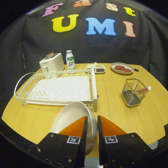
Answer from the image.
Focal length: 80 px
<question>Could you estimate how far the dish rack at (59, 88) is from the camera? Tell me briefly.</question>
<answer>0.411 m from the camera.</answer>
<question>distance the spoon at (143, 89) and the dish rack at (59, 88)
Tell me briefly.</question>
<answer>About 0.394 m, straight-line.</answer>
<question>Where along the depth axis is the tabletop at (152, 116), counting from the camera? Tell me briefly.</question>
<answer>The depth is 0.186 m.</answer>
